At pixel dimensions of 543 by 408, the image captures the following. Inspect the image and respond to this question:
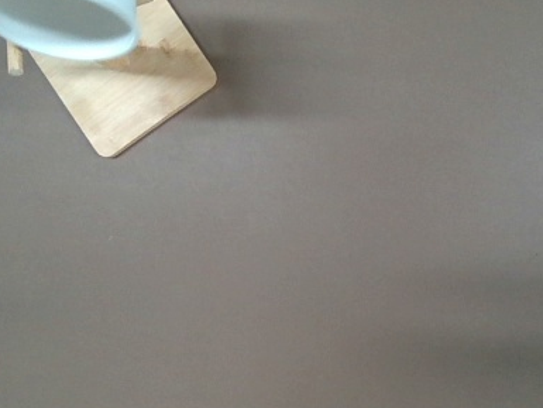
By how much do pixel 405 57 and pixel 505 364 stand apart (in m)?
0.362

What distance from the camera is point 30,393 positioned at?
25.68 inches

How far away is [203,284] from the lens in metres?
0.629

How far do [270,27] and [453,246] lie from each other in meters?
0.316

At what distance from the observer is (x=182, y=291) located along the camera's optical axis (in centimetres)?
63.1

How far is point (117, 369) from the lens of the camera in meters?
0.641

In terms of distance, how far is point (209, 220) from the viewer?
627 mm

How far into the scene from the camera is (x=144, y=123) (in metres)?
0.625

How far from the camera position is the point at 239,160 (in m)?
0.623

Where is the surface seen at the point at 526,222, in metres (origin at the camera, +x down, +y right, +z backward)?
(0.020, 0.283, -0.589)

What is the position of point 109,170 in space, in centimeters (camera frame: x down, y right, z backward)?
(-3.7, -18.4, -63.9)

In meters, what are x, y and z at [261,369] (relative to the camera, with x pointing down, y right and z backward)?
(0.191, -0.012, -0.622)

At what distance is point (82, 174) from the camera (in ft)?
2.109

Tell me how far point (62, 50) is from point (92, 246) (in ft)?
0.996

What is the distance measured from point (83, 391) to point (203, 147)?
32.1cm

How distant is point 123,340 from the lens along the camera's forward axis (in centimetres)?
63.9

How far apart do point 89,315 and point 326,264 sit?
0.283 metres

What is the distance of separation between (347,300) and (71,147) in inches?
14.17
